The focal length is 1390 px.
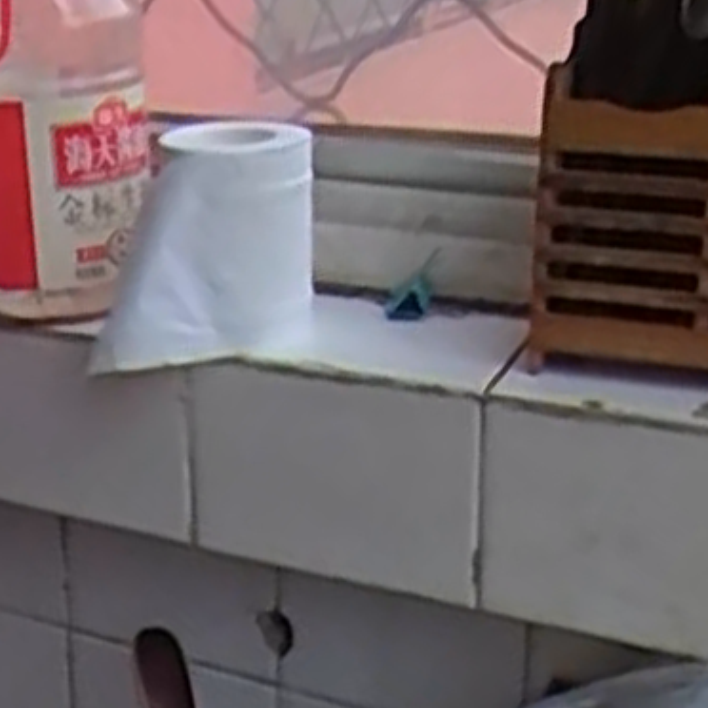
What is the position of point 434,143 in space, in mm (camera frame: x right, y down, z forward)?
(43, -112, 747)

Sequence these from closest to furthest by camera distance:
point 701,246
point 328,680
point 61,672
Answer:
point 701,246
point 328,680
point 61,672

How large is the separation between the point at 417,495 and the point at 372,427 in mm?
38

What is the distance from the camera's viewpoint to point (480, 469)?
0.63 m

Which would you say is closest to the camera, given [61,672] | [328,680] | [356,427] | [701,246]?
[701,246]

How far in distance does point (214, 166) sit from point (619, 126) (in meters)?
0.18

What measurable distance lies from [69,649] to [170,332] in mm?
351

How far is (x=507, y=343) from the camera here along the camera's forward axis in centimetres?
66.2

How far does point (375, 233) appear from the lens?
2.389 feet

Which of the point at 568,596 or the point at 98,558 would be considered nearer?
the point at 568,596

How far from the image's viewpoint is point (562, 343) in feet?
2.06

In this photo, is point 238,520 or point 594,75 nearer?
point 594,75

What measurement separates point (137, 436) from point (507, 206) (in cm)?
22.0

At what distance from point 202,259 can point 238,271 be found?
0.062 feet

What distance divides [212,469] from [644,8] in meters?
0.30

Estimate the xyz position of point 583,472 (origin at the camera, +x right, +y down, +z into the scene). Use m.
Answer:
(0.099, 0.052, 0.615)

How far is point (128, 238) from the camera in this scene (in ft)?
2.28

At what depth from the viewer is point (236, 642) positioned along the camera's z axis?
2.796 feet

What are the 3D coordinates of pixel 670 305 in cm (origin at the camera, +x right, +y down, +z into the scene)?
(13.5, -2.1, 61.0)

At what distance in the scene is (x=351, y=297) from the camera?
2.422ft

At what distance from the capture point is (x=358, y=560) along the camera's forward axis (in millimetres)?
676

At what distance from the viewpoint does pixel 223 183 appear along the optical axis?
639 mm

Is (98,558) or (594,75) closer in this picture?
(594,75)
